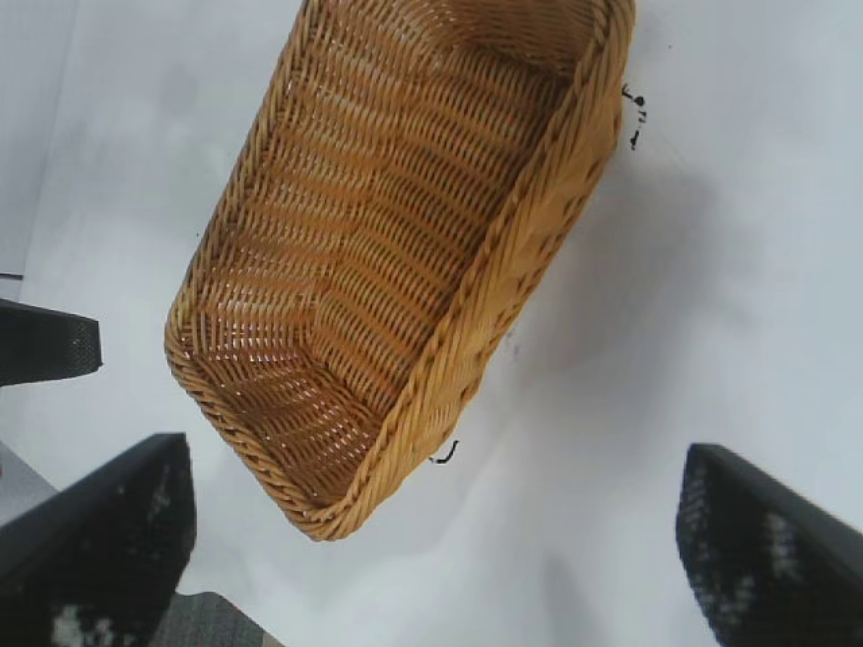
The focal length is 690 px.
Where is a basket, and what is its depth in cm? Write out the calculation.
Pixel: (429, 144)
Edges: (235, 164), (529, 294)
Span in pixels = √((529 - 235)² + (294 - 164)²) = 321 px
Physical span ≈ 17.7 cm
Distance = focal length × physical span / span in pixels = 690 × 17.7 / 321 = 38.0 cm
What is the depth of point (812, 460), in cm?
28.2
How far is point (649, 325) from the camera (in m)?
0.325
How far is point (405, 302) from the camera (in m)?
0.401
